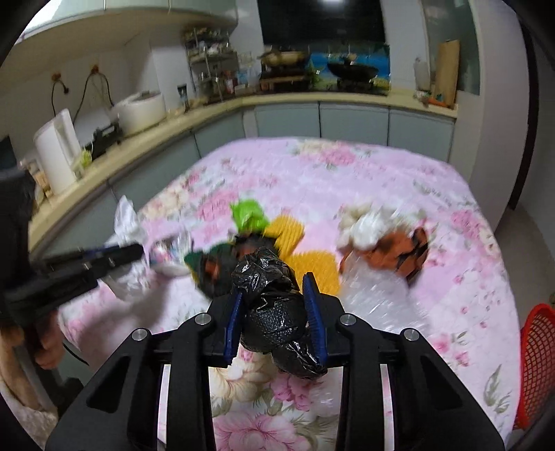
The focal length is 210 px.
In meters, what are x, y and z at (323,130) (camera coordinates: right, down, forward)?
(0.252, -0.518, 1.033)

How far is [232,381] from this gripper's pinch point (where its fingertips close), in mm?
99

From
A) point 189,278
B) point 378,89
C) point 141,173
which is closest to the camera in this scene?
point 189,278

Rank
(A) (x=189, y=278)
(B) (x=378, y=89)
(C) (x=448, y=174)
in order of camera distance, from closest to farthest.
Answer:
(A) (x=189, y=278) < (C) (x=448, y=174) < (B) (x=378, y=89)

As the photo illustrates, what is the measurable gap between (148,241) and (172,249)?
0.106 m

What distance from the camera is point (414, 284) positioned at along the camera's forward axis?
18.9 cm

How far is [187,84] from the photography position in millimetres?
1083

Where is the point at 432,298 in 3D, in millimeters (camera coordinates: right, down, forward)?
(163, 73, 169)

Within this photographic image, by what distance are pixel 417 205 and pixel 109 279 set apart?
1.324 ft

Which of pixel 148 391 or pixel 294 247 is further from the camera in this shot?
pixel 294 247

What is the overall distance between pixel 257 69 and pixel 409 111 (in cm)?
114.7

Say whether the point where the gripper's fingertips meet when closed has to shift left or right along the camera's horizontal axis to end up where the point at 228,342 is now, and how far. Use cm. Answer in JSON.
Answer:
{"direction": "left", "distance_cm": 1.8}

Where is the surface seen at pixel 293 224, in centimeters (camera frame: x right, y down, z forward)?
(2.3, -0.4, 26.8)

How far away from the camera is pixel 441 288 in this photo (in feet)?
0.571

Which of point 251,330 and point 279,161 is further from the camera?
point 279,161

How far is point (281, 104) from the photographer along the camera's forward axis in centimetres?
101.1

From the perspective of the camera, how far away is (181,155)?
0.753 metres

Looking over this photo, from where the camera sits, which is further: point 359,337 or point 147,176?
point 147,176

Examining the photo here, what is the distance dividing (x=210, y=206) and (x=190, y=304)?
0.187 m

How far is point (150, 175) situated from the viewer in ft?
2.059

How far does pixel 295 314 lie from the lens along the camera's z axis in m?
0.105

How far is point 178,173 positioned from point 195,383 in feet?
2.745

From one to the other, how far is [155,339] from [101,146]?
101.7 cm

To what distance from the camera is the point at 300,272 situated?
0.207 metres

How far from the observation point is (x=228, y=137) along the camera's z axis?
1.031m

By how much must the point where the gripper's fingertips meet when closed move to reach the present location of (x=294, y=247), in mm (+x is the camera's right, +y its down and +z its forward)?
(21, -13, 124)

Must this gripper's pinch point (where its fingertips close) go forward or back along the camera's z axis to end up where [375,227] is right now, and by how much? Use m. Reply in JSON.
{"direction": "forward", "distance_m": 0.055}
